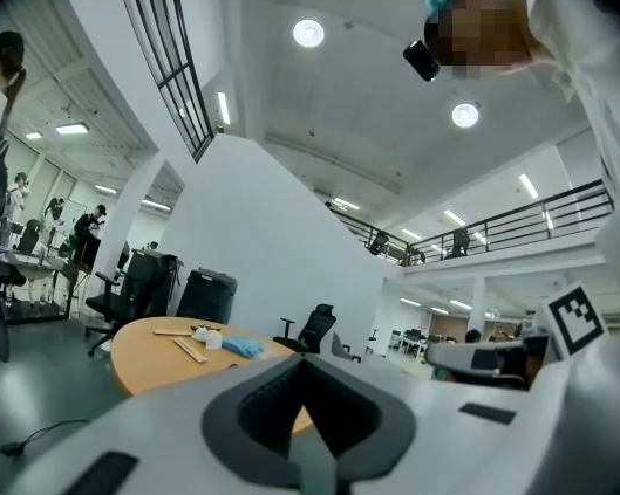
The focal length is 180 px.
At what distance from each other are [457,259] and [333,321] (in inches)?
126.59

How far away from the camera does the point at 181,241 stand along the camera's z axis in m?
2.364

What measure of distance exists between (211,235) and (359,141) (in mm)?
5040

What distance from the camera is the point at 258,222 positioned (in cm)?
273.5

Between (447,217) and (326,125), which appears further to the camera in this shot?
(447,217)

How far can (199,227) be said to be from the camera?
2487 millimetres

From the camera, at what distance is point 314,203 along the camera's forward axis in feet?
10.066

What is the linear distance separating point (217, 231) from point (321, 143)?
477.3cm

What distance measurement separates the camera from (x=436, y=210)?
5.990 meters

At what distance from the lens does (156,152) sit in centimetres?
173.3

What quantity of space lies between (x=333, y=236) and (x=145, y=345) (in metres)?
2.809

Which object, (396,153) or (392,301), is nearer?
(396,153)

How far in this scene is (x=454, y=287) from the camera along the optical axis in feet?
14.787

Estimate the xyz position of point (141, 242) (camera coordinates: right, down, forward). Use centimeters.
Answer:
(-456.0, -25.2, 370.0)

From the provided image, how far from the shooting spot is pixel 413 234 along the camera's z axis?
7.895 m

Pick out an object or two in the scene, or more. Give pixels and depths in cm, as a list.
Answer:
- table (154, 359): 39.2 cm

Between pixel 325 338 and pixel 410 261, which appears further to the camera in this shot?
pixel 410 261

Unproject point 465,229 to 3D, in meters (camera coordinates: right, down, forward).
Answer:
(3.986, -0.547, 3.740)
